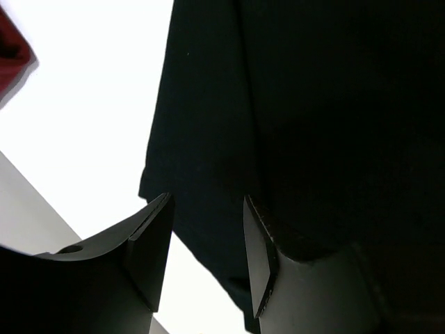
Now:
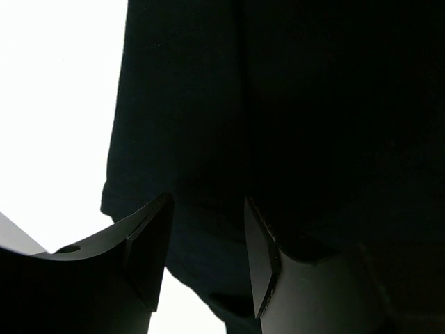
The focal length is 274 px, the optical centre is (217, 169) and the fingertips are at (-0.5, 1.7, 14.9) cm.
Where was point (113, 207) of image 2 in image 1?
[148, 190]
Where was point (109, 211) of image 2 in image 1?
[145, 194]
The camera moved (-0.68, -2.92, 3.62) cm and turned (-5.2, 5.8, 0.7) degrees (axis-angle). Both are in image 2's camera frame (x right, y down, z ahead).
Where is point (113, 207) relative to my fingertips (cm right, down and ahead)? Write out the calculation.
In image 1: (148, 190)
Lens distortion: small
With the camera's turn undone = (148, 190) rotated by (5.2, -5.8, -0.7) degrees = (118, 166)
Shift in y = 166 - 207 = -41 px
Pixels from centre = 166 - 169 = -3 px
Depth = (focal length · move down - pixels from centre · move ahead) / shift = (274 · (-2.92) - (-3) · 3.62) / (-41) = (-800.08 - (-10.86)) / (-41) = -789.22 / (-41) = 19.2 cm
Right of the camera = (x - centre x) · depth / focal length = (113 - 217) · 19.2 / 274 = -7.3 cm
Down from the camera = (y - centre y) · depth / focal length = (207 - 169) · 19.2 / 274 = 2.7 cm
From the fingertips = (right, down, depth) - fingertips = (-7.3, 2.7, 19.2) - (-0.5, 1.7, 14.9) = (-6.8, 1.0, 4.3) cm
Between the fingers? no
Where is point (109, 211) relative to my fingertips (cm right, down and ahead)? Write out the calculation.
In image 1: (145, 194)
Lens distortion: small
With the camera's turn undone = (145, 194) rotated by (5.2, -5.8, -0.7) degrees = (115, 171)
Shift in y = 171 - 211 = -40 px
Pixels from centre = 171 - 169 = 2 px
Depth = (focal length · move down - pixels from centre · move ahead) / shift = (274 · (-2.92) - 2 · 3.62) / (-40) = (-800.08 - 7.24) / (-40) = -807.32 / (-40) = 20.2 cm
Right of the camera = (x - centre x) · depth / focal length = (109 - 217) · 20.2 / 274 = -8.0 cm
Down from the camera = (y - centre y) · depth / focal length = (211 - 169) · 20.2 / 274 = 3.1 cm
From the fingertips = (right, down, depth) - fingertips = (-8.0, 3.1, 20.2) - (-0.5, 1.7, 14.9) = (-7.5, 1.4, 5.3) cm
Between the fingers? no
